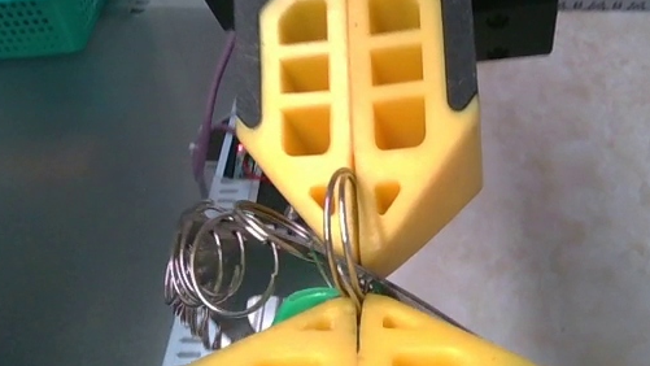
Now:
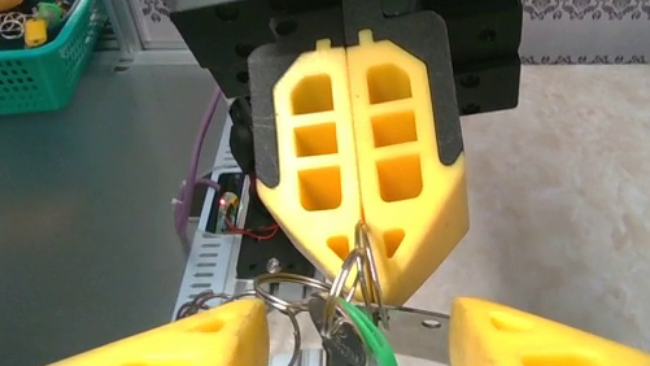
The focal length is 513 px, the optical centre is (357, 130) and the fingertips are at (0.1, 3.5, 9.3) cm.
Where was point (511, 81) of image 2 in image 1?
[545, 22]
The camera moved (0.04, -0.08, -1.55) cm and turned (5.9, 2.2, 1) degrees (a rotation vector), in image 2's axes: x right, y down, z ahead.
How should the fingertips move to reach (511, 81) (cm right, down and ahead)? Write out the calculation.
Same point in image 1: (545, 22)
Lens distortion: small
With the camera's turn undone = (545, 22) rotated by (-5.9, -2.2, -1) degrees = (519, 74)
Shift in x = 519 - 511 = 8 px, too small to triangulate
Estimated depth ≈ 17.0 cm
Right of the camera = (x - centre x) * depth / focal length = (511 - 357) * 17.0 / 513 = 5.1 cm
Down from the camera = (y - centre y) * depth / focal length = (81 - 130) * 17.0 / 513 = -1.6 cm
From the fingertips = (right, down, depth) - fingertips = (5.1, -1.6, 17.0) - (0.1, 3.5, 9.3) = (5.0, -5.1, 7.7) cm
Between the fingers? no
